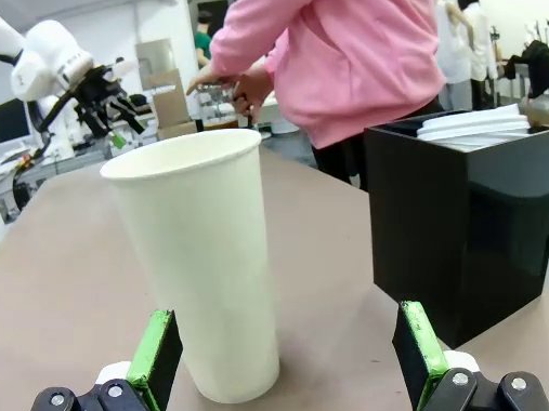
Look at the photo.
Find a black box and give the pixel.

column 459, row 228

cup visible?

yep

